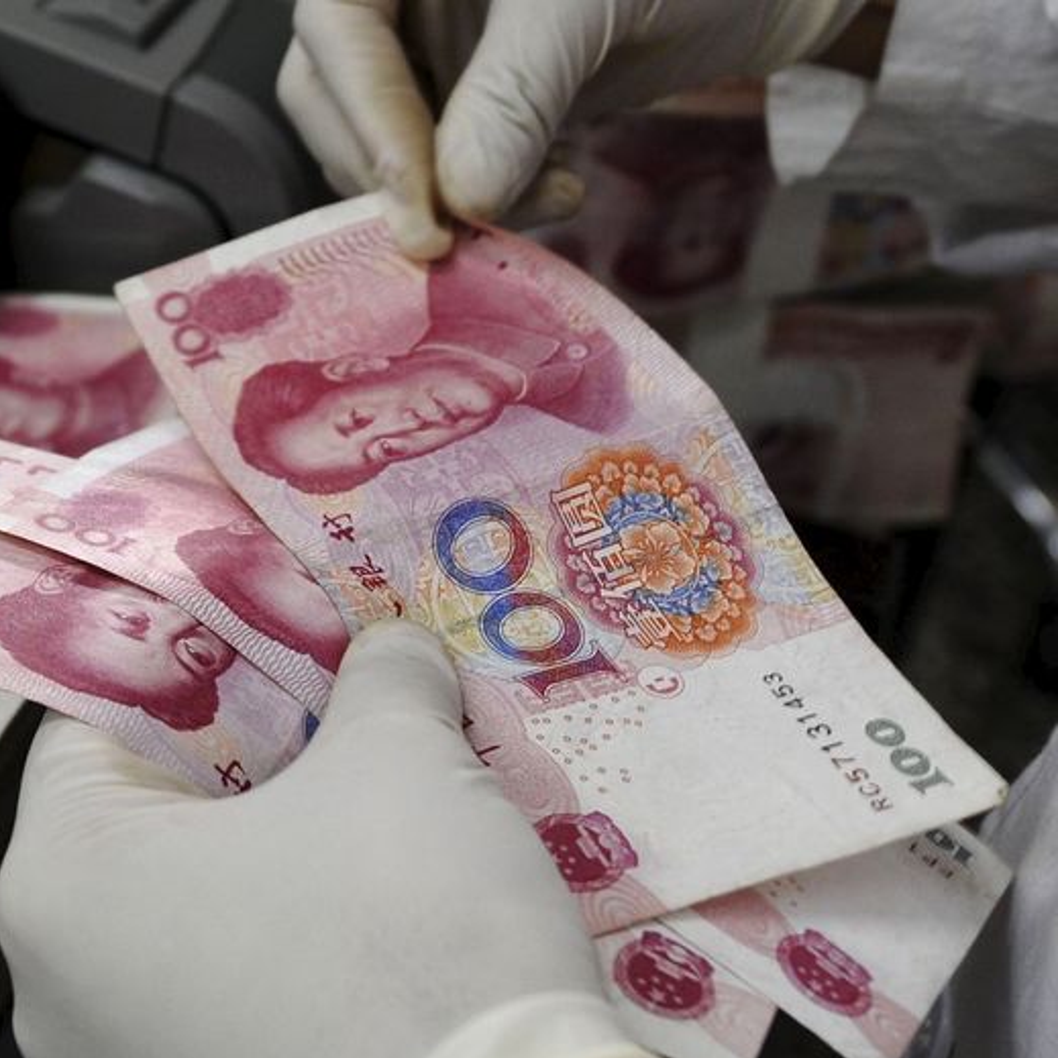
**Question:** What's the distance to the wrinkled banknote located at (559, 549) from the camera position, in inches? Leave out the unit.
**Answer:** 16.0

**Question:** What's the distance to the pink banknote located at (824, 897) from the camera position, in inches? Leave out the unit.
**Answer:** 14.8

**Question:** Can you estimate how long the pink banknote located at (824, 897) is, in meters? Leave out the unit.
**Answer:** 0.158

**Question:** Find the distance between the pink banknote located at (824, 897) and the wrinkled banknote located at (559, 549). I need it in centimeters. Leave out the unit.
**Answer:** 7.1

